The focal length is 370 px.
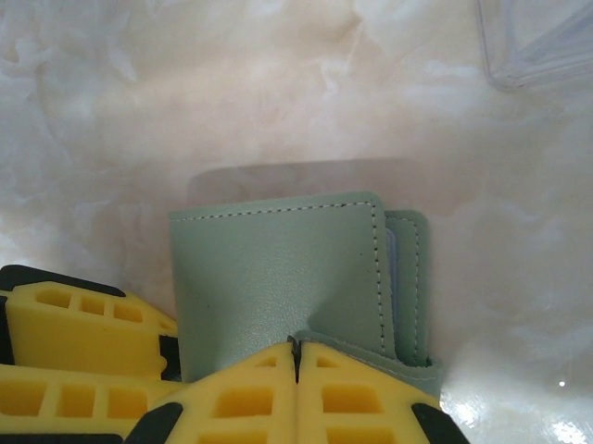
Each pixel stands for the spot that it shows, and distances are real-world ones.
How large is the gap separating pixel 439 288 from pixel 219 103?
0.09 metres

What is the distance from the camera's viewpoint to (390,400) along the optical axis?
2.51 inches

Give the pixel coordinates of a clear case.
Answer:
(537, 46)

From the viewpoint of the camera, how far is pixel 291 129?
116 millimetres

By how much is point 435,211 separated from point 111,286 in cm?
13.1

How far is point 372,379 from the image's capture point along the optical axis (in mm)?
71

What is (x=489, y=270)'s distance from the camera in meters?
0.10

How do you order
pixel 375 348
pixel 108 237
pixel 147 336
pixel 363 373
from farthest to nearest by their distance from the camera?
1. pixel 108 237
2. pixel 147 336
3. pixel 375 348
4. pixel 363 373

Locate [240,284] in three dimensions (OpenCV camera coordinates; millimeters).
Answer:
(-17, 17, 108)

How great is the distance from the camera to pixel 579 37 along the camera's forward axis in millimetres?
86

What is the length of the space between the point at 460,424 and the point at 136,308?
11.4cm

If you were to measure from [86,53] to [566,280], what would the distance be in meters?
0.18

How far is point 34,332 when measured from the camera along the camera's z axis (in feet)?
0.36

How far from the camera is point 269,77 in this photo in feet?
0.39

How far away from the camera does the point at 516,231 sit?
0.312 ft

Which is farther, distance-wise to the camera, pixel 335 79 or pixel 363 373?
pixel 335 79

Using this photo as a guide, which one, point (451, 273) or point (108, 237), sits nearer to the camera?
point (451, 273)

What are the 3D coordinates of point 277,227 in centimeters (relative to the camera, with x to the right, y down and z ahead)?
(-0.5, 0.0, 10.3)
